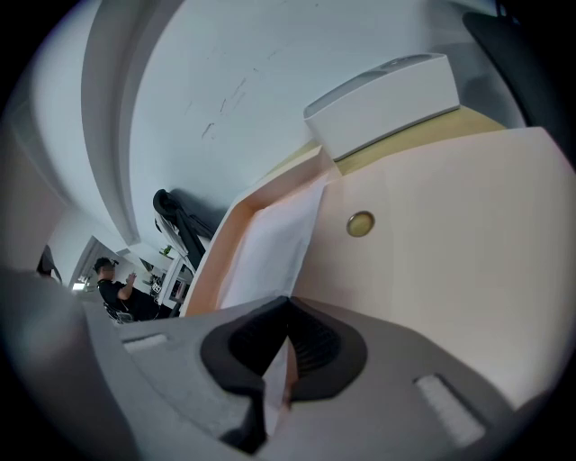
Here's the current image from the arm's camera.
Who's farther from the camera here, the point at [373, 181] or the point at [182, 141]?
point at [182, 141]

Assess if the point at [376, 164] is at a larger distance from the camera than the point at [228, 225].
no

From the camera's point of view, is the point at [251, 244] more than 9.4 cm away?
yes

Give the depth of the point at [391, 248] relative to the camera. Answer in cm. Leave out the unit.
9.8

Tell me how far it is between the point at [182, 141] and the point at [228, 225]. Answer in cm. Leave out the unit.
46.4

